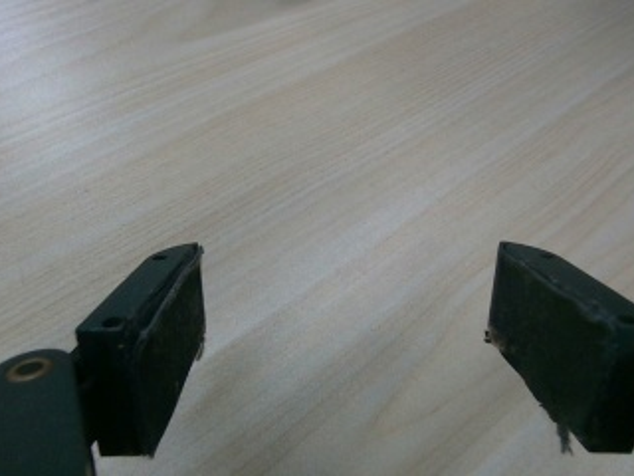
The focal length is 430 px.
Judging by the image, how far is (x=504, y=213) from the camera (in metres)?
0.156

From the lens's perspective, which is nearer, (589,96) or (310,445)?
(310,445)

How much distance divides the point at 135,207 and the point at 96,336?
3.53 inches

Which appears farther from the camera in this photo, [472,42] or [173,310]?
[472,42]

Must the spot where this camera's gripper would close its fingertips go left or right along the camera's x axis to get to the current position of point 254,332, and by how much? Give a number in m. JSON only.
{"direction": "left", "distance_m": 0.027}

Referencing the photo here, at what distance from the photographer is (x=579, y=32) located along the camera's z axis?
22.4 cm

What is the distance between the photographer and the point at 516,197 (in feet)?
0.528

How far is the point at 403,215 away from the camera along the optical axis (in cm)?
15.3

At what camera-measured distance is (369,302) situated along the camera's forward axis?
0.439 ft

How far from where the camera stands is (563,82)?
0.657ft

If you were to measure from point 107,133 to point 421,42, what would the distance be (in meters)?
0.148

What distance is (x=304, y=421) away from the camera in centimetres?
11.4

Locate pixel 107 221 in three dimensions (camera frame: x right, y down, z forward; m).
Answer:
(-0.069, -0.006, 0.142)

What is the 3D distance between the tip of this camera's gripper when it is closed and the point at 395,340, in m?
0.031

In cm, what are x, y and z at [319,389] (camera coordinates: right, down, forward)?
(0.1, 4.2, 11.9)

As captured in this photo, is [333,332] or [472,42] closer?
[333,332]

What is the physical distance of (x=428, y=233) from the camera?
0.149 metres

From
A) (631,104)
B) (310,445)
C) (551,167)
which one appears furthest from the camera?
(631,104)

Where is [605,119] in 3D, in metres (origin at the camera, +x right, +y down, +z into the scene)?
(0.127, -0.052, 0.188)

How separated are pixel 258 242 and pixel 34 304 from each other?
0.224 ft

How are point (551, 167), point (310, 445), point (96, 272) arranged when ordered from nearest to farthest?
point (310, 445) < point (96, 272) < point (551, 167)

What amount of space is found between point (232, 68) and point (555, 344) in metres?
0.165

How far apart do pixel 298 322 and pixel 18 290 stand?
8.4 centimetres

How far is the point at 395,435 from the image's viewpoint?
0.375ft

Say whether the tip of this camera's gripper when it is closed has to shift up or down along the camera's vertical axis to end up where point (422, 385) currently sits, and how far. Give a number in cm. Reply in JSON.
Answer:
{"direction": "down", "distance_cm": 3.4}

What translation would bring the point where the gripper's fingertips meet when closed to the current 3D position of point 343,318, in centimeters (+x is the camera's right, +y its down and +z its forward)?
(-0.1, 1.7, 1.7)

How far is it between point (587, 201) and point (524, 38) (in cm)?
10.3
